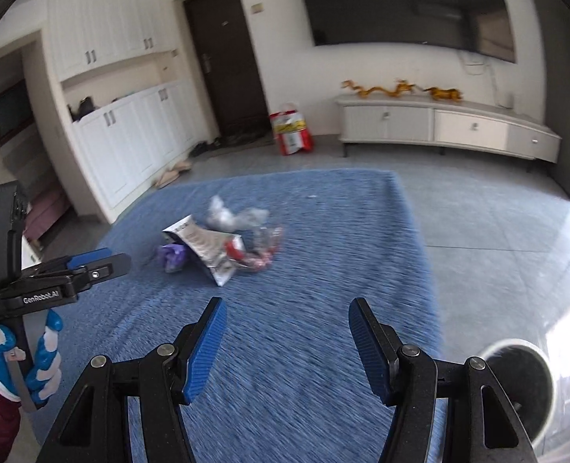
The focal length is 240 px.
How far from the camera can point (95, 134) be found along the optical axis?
4.624 feet

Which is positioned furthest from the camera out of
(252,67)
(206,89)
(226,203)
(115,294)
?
(206,89)

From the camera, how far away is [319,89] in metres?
1.57

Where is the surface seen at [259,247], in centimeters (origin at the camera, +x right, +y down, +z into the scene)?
(-2.8, 1.8, 26.9)

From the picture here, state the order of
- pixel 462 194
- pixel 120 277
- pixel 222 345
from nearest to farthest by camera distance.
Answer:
pixel 222 345 → pixel 120 277 → pixel 462 194

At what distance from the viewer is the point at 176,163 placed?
2218 mm

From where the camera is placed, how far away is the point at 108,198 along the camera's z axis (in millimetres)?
1644

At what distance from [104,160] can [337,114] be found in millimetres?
1910

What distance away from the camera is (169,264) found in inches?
10.84

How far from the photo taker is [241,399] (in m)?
0.16

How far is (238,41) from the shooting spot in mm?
1944

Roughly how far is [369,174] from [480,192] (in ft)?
3.72

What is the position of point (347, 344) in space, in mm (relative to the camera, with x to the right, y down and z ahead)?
(52, 93, 181)

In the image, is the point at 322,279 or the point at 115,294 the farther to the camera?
the point at 115,294

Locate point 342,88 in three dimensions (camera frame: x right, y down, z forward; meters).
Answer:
(0.394, -0.995, 1.446)

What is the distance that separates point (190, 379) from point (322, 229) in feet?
0.83

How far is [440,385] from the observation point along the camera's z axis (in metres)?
0.06

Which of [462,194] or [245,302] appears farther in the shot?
[462,194]

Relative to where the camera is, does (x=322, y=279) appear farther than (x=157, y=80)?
No

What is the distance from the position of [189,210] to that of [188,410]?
13.57 inches

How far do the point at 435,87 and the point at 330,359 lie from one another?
1769 mm

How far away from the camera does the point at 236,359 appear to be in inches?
7.54

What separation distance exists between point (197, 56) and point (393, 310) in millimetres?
3095
